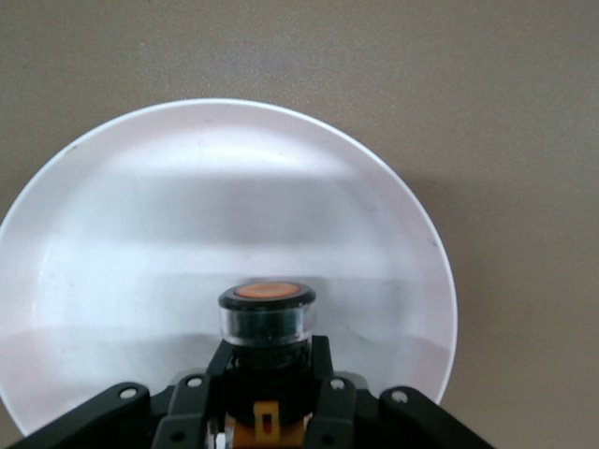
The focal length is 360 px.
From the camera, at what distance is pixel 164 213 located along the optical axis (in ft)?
0.481

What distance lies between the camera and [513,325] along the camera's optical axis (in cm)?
16.9

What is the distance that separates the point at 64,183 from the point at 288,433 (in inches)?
4.68

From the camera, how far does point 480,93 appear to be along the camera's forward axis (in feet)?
0.484

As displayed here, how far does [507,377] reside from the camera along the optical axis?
0.174m

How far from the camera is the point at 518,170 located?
0.154 m

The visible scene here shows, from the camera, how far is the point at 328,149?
13.8cm

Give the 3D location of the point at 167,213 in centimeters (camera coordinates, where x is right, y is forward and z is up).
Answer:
(-5.5, 14.7, 0.5)

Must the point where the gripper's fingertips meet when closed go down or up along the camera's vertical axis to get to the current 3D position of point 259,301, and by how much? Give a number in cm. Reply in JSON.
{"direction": "up", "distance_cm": 3.5}

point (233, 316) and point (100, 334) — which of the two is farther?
point (100, 334)

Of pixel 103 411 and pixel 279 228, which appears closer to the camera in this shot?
pixel 103 411

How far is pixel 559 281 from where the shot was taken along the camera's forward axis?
16.5 cm

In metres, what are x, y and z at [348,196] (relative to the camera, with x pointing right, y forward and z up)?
(0.019, 0.146, 0.012)

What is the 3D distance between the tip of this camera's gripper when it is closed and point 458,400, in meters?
0.092

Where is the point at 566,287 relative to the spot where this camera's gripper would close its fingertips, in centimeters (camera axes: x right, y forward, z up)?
(13.3, 0.2, 3.1)

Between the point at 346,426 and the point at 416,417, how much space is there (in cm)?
2.2

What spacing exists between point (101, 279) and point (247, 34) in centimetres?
11.6

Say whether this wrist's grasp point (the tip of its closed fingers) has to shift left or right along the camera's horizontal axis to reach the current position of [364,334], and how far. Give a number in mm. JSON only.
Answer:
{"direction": "right", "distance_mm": 39}

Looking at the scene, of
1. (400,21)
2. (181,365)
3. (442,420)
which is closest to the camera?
(442,420)

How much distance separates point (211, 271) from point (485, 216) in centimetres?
12.1

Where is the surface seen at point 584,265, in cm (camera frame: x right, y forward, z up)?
(12.9, 16.4, -1.8)

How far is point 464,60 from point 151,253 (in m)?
0.150

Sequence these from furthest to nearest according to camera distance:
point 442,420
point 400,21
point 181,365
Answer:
point 181,365 → point 400,21 → point 442,420

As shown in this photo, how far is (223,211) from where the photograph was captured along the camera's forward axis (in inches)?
5.83

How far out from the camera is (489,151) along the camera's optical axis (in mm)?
152
